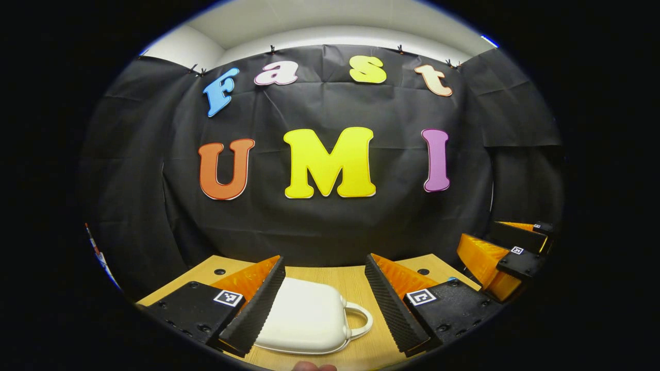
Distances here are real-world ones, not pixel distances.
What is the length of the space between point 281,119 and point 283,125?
0.032 metres

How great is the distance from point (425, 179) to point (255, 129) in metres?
0.642

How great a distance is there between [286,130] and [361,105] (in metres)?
0.274

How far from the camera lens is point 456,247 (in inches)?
21.54

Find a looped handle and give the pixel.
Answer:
(359, 319)

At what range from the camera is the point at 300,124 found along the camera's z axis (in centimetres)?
49.7

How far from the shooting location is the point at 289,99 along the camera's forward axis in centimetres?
48.7

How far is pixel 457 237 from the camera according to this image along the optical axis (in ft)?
1.781

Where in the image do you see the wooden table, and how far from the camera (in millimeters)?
(356, 281), 447 millimeters

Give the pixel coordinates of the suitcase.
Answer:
(303, 316)

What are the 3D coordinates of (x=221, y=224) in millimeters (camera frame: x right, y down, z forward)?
(-419, 166, 519)

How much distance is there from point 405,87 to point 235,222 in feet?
2.944

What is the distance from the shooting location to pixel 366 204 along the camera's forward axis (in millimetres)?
518

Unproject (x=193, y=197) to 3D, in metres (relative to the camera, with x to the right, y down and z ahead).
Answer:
(-0.571, 0.049, 0.507)

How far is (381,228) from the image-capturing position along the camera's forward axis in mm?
525

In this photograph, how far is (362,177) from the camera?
20.03 inches

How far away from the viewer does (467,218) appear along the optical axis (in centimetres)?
53.3
